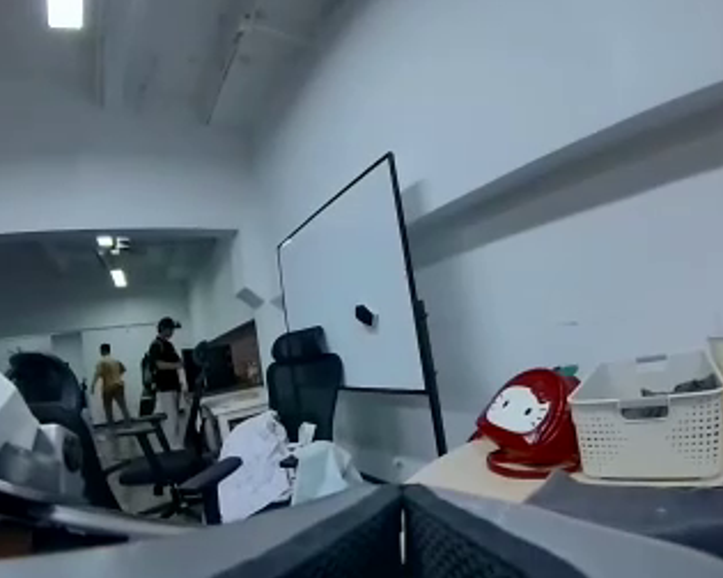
1. Where along the depth axis is the box at [664, 519], counting from the camera?
A. 0.7 feet
B. 1.2 feet
C. 3.6 feet
D. 2.0 feet
A.
2. Measure the point at [228, 129] to the point at [81, 315], straight line.
A. 12.1 feet
B. 25.7 feet
A.
3. From the camera, how far is the point at [136, 159]?
A. 14.0 feet
B. 8.3 feet
C. 23.6 feet
B.
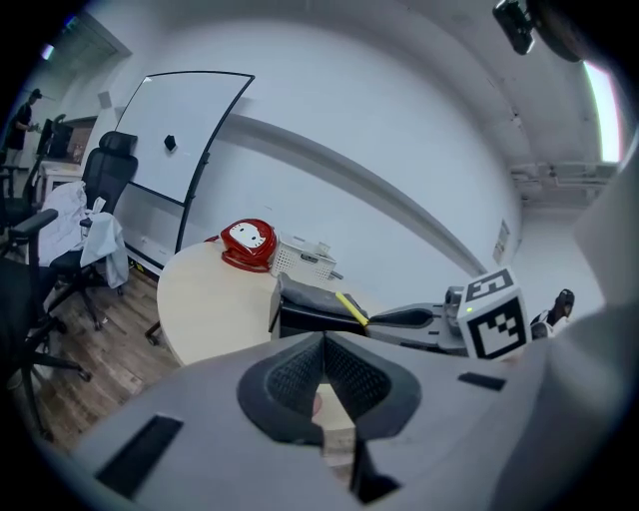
4. Where along the depth axis is the point at [404, 161], counting from the camera?
A. 2.0 feet
B. 2.9 feet
C. 1.3 feet
D. 0.9 feet
B.
5. Measure the point at [276, 178] to the point at [404, 161], straight line.
A. 3.0 feet
B. 14.4 feet
C. 8.5 feet
D. 5.1 feet
A.
6. From the camera, how far is the point at [382, 152]?
A. 0.3 feet
B. 2.8 feet
C. 0.6 feet
D. 1.3 feet
B.
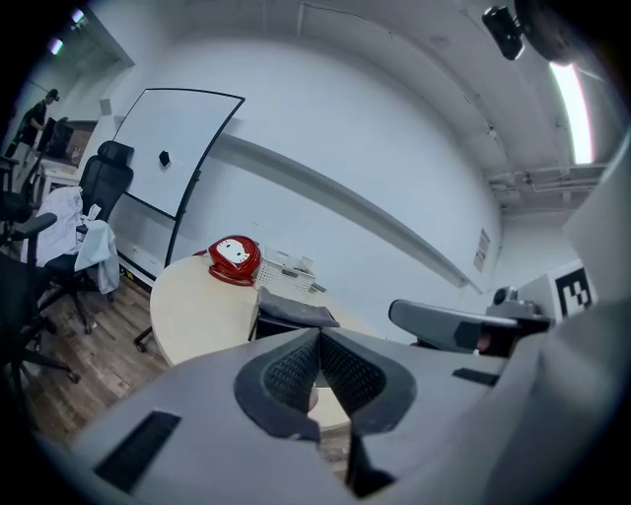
7. Where along the depth axis is the box at [271, 324], counting from the camera?
A. 1.8 feet
B. 1.0 feet
B.
8. Measure the box at [271, 324] to the point at [299, 133], straight line.
A. 1.8 feet
B. 16.1 feet
C. 7.7 feet
D. 3.7 feet
D.
9. From the camera, how far is the point at [299, 133]?
A. 1.4 feet
B. 2.9 feet
B.
